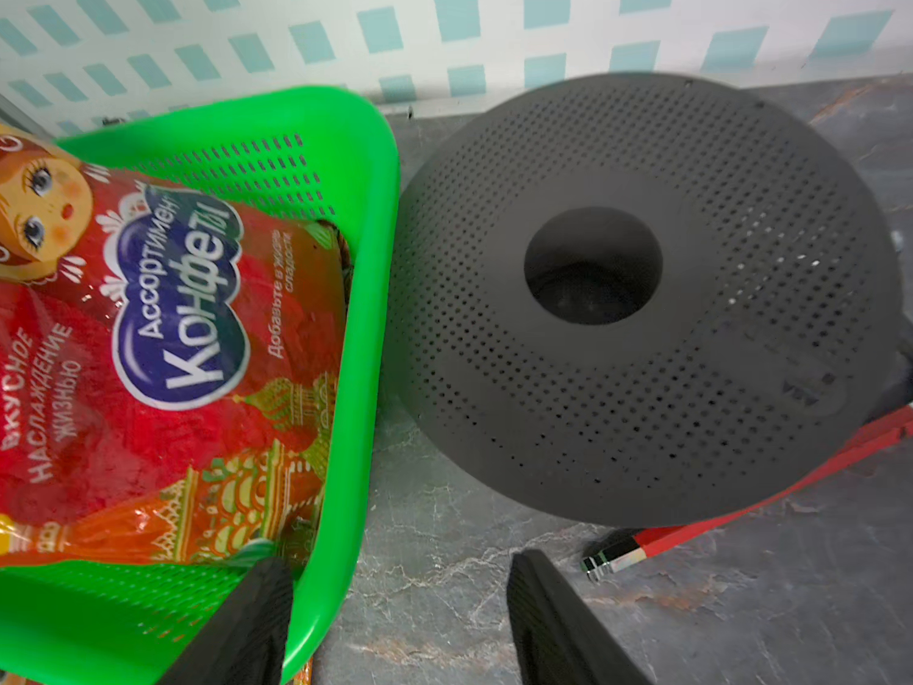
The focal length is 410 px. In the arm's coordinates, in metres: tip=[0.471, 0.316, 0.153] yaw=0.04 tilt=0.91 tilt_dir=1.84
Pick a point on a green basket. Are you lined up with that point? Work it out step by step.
Green basket: at (85, 626)
Where the gripper would land, going straight down: (475, 569)
Error right in the image: about -0.150 m
Error up in the image: about -0.020 m
Image right, in the arm's axes = (cos(yaw), sin(yaw)) = (cos(0.04), sin(0.04)) = (0.999, 0.040)
Image up, in the arm's axes = (-sin(yaw), cos(yaw)) = (-0.040, 0.999)
Move = error right * image right + error up * image up = -0.150 * (0.999, 0.040) + (-0.020) * (-0.040, 0.999) = (-0.149, -0.026) m
Target = tip + move = (0.471, 0.316) + (-0.149, -0.026) = (0.322, 0.290) m
Length of the move = sqrt((-0.149)^2 + (-0.026)^2) = 0.151 m
Lined up (within 0.02 m)? 0.151 >= 0.02, so no
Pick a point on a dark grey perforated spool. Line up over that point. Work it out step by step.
Dark grey perforated spool: at (654, 418)
Where the gripper would land, going straight down: (475, 569)
Error right in the image: about 0.079 m
Error up in the image: about 0.051 m
Image right, in the arm's axes = (cos(yaw), sin(yaw)) = (cos(0.04), sin(0.04)) = (0.999, 0.040)
Image up, in the arm's axes = (-sin(yaw), cos(yaw)) = (-0.040, 0.999)
Move = error right * image right + error up * image up = 0.079 * (0.999, 0.040) + 0.051 * (-0.040, 0.999) = (0.077, 0.054) m
Target = tip + move = (0.471, 0.316) + (0.077, 0.054) = (0.548, 0.370) m
Length of the move = sqrt(0.077^2 + 0.054^2) = 0.094 m
Lined up before the move (within 0.02 m)? 0.094 >= 0.02, so no
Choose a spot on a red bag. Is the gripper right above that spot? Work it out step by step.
Red bag: at (85, 402)
Where the gripper would land, going straight down: (475, 569)
Error right in the image: about -0.152 m
Error up in the image: about 0.062 m
Image right, in the arm's axes = (cos(yaw), sin(yaw)) = (cos(0.04), sin(0.04)) = (0.999, 0.040)
Image up, in the arm's axes = (-sin(yaw), cos(yaw)) = (-0.040, 0.999)
Move = error right * image right + error up * image up = -0.152 * (0.999, 0.040) + 0.062 * (-0.040, 0.999) = (-0.154, 0.056) m
Target = tip + move = (0.471, 0.316) + (-0.154, 0.056) = (0.317, 0.372) m
Length of the move = sqrt((-0.154)^2 + 0.056^2) = 0.164 m
Lined up (within 0.02 m)? 0.164 >= 0.02, so no
